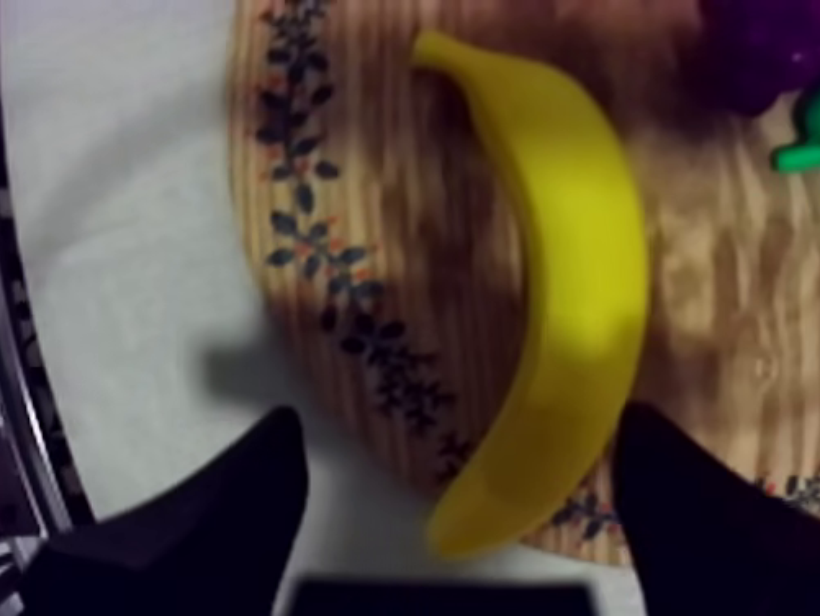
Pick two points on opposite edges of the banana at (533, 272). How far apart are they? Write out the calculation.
Real size ≈ 12.2 cm
Edge pixels: (527, 61), (541, 521)
Size in the image = sqrt((541 - 527)^2 + (521 - 61)^2) = 460 px
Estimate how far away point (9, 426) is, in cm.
19.1
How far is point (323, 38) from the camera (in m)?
0.170
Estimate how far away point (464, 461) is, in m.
0.185
